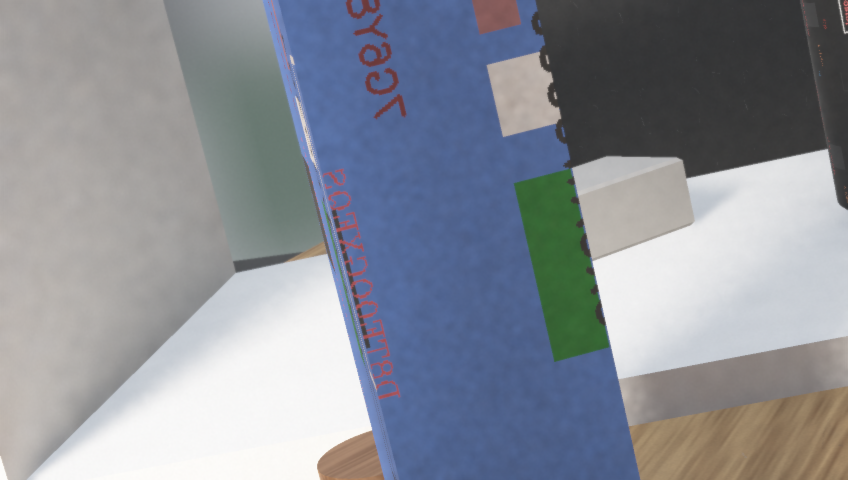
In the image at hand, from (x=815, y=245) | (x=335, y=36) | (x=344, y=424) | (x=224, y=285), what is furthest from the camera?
(x=224, y=285)

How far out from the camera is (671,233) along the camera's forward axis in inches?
23.24

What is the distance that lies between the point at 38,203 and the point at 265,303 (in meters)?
0.148

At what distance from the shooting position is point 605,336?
23.9 cm

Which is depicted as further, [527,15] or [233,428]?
[233,428]

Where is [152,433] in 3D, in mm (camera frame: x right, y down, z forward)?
(-90, 64, 483)

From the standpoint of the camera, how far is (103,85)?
0.604 meters

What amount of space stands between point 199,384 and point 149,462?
81 mm

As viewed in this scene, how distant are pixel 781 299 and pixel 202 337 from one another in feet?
0.823

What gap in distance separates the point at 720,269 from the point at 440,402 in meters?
0.298

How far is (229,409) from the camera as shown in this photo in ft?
1.606

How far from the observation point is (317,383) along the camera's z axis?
1.626 feet

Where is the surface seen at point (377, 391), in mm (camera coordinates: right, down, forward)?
(-7, 24, 236)

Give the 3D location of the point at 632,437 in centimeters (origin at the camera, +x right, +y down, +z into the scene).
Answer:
(5.9, 5.6, 41.7)

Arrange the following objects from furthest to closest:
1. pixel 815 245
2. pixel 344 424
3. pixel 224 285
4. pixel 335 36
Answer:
pixel 224 285
pixel 815 245
pixel 344 424
pixel 335 36

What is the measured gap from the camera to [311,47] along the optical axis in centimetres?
22.6

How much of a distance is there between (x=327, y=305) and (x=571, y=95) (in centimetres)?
39.2

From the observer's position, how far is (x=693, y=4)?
2.964ft

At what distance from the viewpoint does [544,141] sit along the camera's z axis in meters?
0.233

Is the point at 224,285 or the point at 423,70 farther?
the point at 224,285

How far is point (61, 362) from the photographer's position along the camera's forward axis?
1.670ft
